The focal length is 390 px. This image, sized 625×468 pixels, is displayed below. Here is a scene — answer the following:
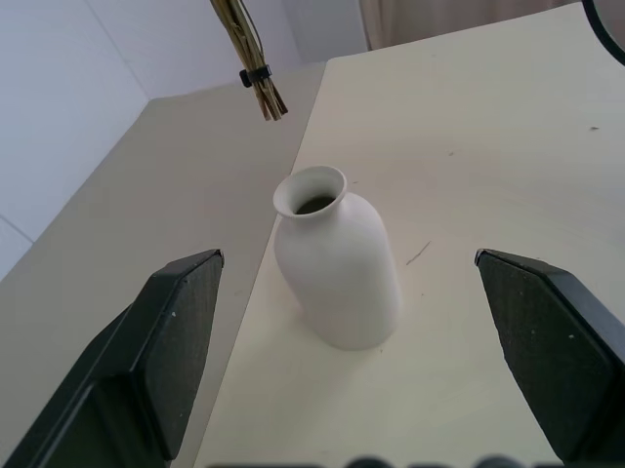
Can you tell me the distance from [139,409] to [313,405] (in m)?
0.25

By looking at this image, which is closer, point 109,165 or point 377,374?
point 377,374

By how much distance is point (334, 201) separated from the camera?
22.5 centimetres

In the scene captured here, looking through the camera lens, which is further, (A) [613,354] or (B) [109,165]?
(B) [109,165]

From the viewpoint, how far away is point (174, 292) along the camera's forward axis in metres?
0.07

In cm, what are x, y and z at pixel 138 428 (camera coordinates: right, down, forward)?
(-2.9, 3.2, 6.3)

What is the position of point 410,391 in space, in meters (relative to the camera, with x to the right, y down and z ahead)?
(0.070, 0.111, 0.272)

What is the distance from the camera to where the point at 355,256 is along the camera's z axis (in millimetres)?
242

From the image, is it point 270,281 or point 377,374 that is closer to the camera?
point 377,374

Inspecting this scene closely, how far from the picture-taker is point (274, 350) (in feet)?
1.08

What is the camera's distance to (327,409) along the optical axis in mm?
283

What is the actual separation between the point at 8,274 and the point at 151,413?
0.64 metres

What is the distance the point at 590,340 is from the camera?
63 mm

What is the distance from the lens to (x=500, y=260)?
0.09m

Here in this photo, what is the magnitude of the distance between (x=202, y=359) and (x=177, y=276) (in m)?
0.02

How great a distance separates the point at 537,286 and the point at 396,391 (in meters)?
0.23

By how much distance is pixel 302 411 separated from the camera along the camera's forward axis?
28.7 cm

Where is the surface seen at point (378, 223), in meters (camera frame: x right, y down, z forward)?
(0.044, -0.008, 0.257)

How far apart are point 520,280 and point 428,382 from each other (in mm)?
215

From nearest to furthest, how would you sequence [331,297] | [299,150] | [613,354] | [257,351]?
[613,354] → [331,297] → [257,351] → [299,150]

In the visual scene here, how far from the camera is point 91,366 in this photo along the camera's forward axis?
6.0cm

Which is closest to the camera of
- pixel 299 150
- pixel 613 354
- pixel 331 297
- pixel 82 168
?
pixel 613 354

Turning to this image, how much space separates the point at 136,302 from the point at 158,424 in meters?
0.02
